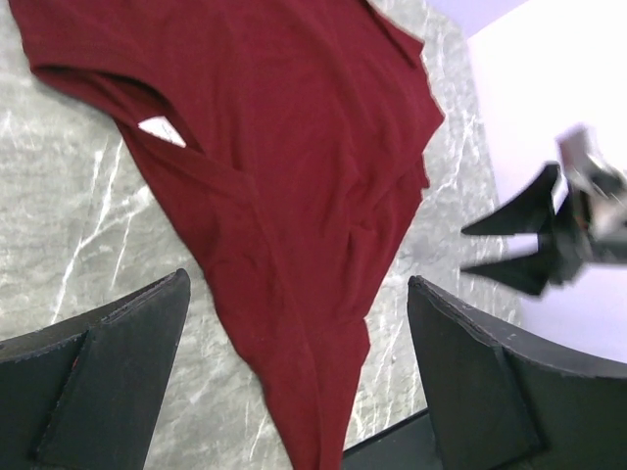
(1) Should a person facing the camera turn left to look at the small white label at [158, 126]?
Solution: no
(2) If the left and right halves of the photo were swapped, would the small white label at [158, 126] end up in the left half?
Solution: no
